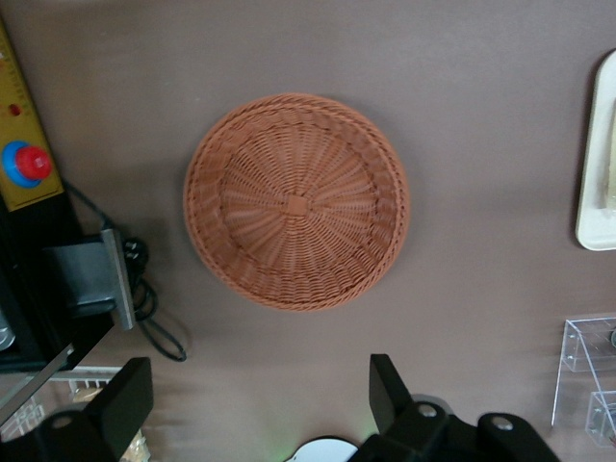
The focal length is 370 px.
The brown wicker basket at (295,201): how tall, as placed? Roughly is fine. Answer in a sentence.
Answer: It stands 6cm high.
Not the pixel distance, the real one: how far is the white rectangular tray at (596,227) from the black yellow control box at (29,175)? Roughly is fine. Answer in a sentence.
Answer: I get 76cm.
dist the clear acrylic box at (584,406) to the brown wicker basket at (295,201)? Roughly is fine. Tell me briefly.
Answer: About 61cm, straight-line.
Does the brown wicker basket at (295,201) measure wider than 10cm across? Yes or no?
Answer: yes
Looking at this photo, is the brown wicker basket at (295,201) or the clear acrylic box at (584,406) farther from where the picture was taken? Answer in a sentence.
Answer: That would be the clear acrylic box.
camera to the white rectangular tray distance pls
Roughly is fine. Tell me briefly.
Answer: Roughly 52cm.
